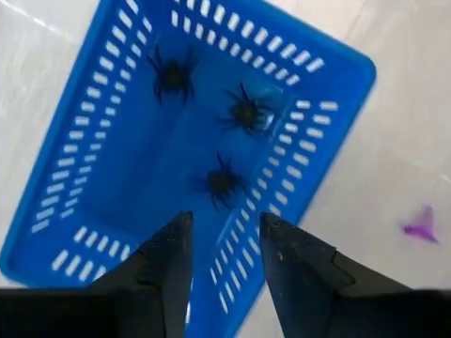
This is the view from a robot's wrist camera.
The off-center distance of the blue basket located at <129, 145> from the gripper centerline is 0.052 metres left.
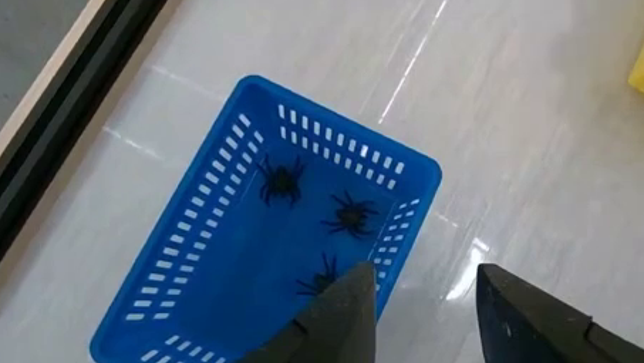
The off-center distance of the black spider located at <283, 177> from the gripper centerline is 0.073 metres left.
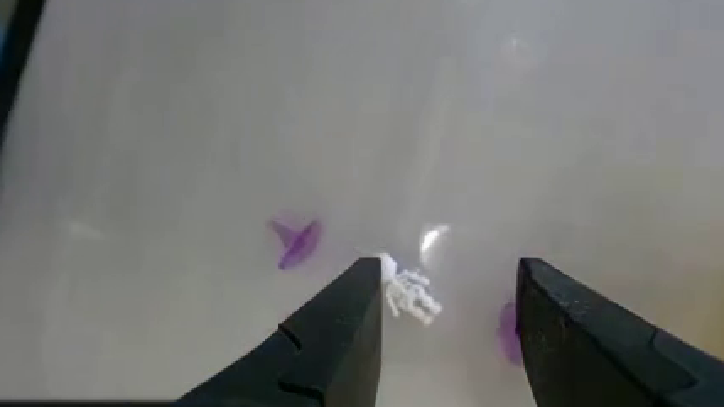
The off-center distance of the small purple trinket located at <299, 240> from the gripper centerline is 0.057 metres left.
